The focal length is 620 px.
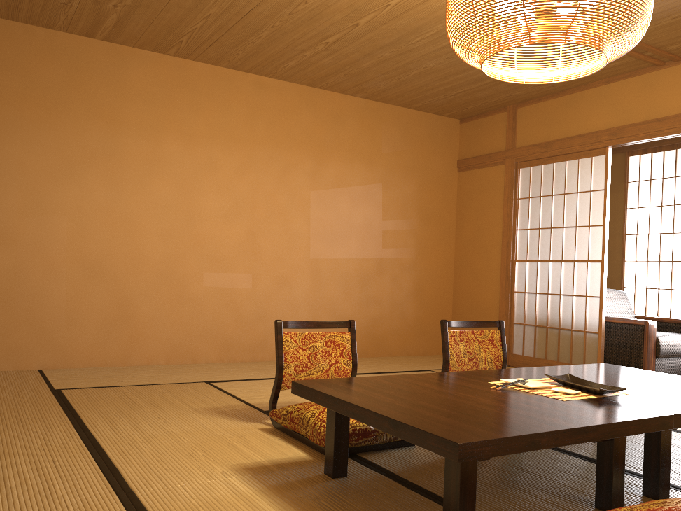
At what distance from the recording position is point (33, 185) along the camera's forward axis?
453cm

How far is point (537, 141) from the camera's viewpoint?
5717 mm

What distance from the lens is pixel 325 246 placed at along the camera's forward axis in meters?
5.78

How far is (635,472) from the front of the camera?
2.64 m

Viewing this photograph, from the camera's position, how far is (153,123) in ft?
16.3

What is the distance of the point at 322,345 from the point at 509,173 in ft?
11.2

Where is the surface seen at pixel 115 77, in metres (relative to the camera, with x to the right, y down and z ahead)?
(-1.74, -1.38, 4.83)

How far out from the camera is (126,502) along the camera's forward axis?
2060 millimetres

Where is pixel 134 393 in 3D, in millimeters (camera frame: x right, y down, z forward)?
(-1283, 858, 3859)

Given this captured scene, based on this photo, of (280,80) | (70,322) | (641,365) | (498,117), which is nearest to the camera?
(70,322)

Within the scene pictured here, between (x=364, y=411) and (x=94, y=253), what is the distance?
3.38m

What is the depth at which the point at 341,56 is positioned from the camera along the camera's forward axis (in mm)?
4878

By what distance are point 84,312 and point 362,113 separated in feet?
10.2

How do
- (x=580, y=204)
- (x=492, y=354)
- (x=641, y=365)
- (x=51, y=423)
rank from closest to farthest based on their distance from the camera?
(x=51, y=423) → (x=492, y=354) → (x=641, y=365) → (x=580, y=204)

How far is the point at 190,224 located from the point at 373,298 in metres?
1.94

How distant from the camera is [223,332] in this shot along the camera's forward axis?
17.3 feet

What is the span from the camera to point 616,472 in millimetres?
2165

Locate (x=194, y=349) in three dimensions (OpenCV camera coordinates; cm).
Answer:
(-121, 78, 513)

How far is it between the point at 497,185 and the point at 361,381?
4.03 metres

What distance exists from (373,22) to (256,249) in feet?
7.14

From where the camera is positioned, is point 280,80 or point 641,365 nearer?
point 641,365

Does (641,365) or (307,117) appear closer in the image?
(641,365)
